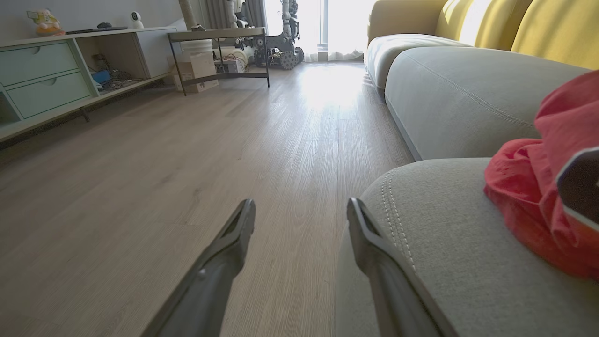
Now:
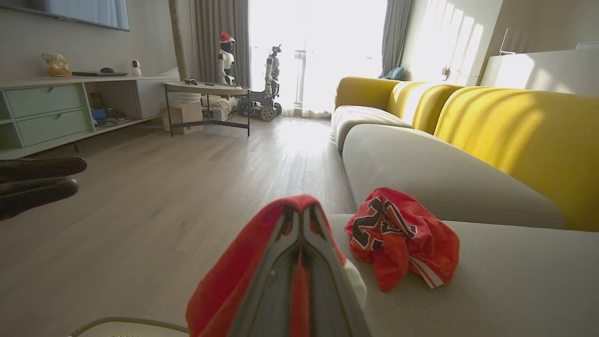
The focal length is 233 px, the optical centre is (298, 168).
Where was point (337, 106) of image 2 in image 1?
[370, 39]
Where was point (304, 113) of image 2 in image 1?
[330, 56]
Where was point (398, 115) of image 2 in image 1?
[454, 38]
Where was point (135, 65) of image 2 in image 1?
[135, 18]
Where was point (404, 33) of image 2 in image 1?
out of view
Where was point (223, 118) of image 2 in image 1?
[240, 70]
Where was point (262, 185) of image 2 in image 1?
[288, 139]
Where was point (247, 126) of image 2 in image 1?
[266, 76]
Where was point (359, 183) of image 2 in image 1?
[420, 123]
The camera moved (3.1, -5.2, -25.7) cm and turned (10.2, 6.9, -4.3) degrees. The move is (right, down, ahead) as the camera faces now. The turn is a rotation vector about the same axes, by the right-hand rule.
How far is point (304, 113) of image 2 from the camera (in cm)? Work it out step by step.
Match in image 1: (330, 56)
Lens distortion: small
Corrected for the turn = (330, 56) rotated by (-10.2, -6.9, 4.3) degrees = (307, 106)
Disparity in y = 106 - 113 = -7 px, too small to triangulate
Estimated depth: about 394.0 cm
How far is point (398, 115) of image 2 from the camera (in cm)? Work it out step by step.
Match in image 1: (454, 38)
Lens distortion: small
Corrected for the turn = (454, 38) rotated by (-10.2, -6.9, 4.3) degrees = (414, 104)
Disparity in x = 414 - 398 = 16 px
Pixels from centre = 414 - 298 = 116 px
Depth = (focal length * move right - pixels from centre * move ahead) / disparity = (233 * 3.1 - 116 * (-25.7)) / 16 = (722.3 - (-2981.2)) / 16 = 3703.5 / 16 = 231.5 cm
